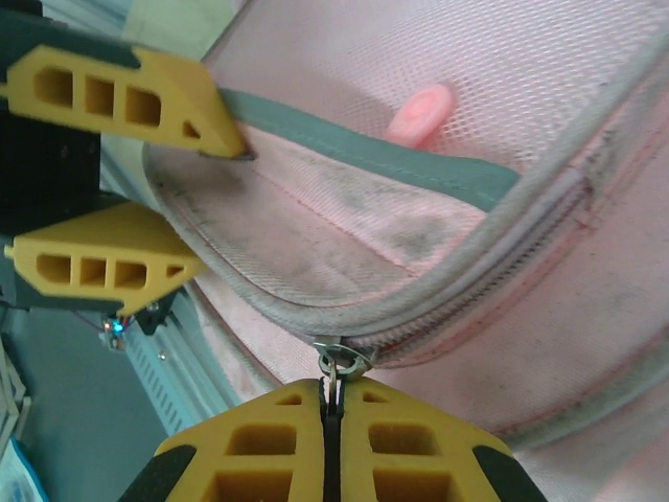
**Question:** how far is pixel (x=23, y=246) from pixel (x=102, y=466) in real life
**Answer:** 18.1 in

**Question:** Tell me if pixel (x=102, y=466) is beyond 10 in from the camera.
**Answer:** yes

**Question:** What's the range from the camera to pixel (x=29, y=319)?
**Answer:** 26.9 in

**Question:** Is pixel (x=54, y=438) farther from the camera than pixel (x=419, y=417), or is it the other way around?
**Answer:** pixel (x=54, y=438)

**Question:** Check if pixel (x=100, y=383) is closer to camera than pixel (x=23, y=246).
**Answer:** no

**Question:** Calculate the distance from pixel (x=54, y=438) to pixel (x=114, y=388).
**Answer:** 7.4 in

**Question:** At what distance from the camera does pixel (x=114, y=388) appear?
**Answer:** 18.5 in

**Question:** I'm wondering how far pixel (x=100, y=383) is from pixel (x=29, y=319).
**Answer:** 12.0 in

